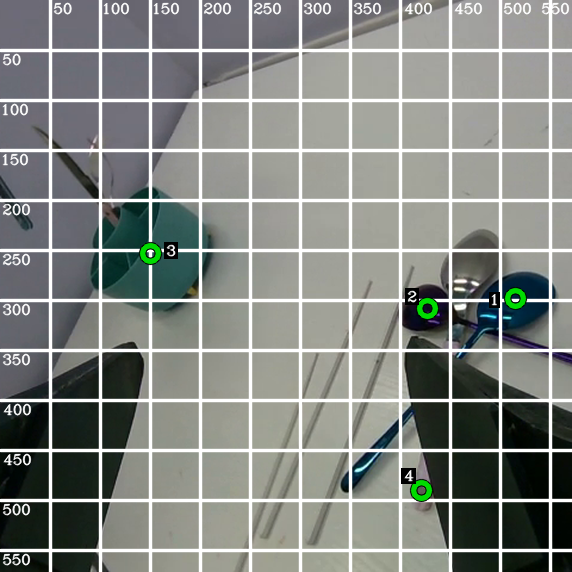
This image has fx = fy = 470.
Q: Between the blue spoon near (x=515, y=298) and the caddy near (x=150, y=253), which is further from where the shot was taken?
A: caddy
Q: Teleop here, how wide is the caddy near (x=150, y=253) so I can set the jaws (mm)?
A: 148
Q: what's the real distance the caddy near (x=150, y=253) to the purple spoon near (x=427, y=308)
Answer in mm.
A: 325
